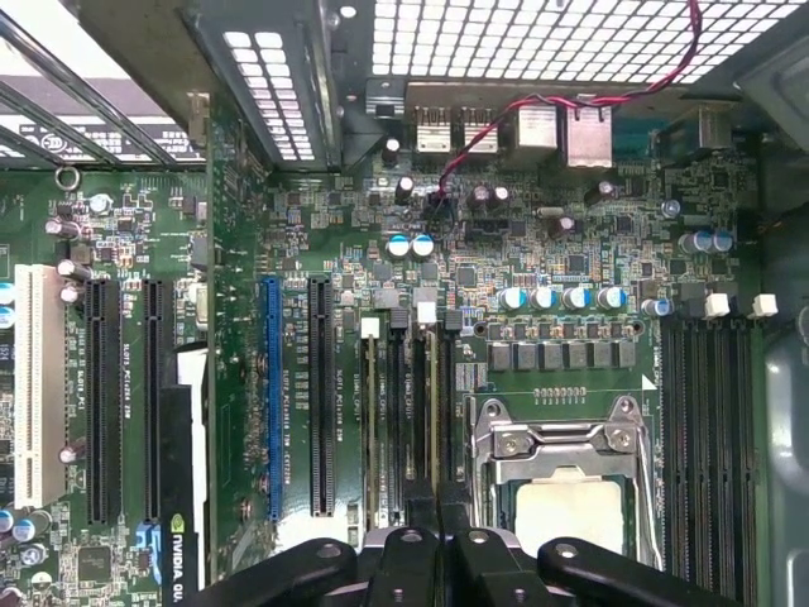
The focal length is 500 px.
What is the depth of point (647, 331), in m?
0.207
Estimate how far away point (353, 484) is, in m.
0.196
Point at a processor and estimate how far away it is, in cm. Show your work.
Location: (569, 512)
Edges: (516, 513), (622, 508)
Size in the image = sqrt((622 - 516)^2 + (513 - 508)^2) = 106 px
Real size ≈ 4.3 cm
Distance = focal length * real size / size in the image = 500 * 4.3 / 106 = 20.3 cm
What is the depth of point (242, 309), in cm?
14.8
